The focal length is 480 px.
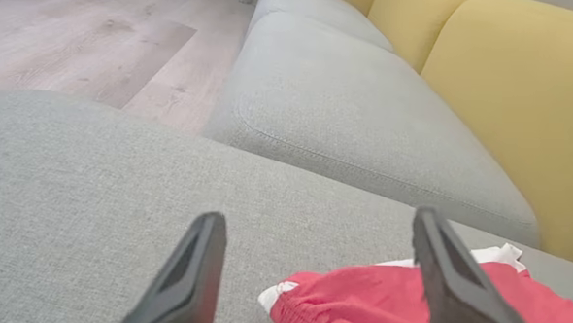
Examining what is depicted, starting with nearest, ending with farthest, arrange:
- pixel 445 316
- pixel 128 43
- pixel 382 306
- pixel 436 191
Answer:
pixel 445 316
pixel 382 306
pixel 436 191
pixel 128 43

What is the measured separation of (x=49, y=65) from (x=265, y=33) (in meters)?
0.671

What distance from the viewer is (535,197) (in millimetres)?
846

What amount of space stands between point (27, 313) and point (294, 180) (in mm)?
284

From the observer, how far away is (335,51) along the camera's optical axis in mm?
1201

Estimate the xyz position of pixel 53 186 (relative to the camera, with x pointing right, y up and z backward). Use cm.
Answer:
(-16.2, -1.8, -34.0)

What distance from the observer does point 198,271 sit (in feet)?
0.287

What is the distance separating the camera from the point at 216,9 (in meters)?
3.050

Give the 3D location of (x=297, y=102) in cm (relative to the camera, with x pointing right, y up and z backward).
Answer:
(1.9, 9.2, -75.3)

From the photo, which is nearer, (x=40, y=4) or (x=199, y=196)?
(x=199, y=196)

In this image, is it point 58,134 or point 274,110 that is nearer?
point 58,134

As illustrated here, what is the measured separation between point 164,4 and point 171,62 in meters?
0.961

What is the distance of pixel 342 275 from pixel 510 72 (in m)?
1.003

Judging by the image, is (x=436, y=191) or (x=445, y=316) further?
(x=436, y=191)

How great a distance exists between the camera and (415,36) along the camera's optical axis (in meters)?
1.819

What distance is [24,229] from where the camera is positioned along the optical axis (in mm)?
292

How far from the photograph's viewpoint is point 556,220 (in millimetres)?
779

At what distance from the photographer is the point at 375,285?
0.282 m

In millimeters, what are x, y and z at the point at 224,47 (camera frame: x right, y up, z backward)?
(-293, 548, -2336)

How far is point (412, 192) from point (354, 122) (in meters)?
0.148

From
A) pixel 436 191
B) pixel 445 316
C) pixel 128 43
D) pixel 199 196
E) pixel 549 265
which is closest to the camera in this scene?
pixel 445 316

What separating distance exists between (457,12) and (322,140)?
110.3cm

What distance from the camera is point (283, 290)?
0.858 feet
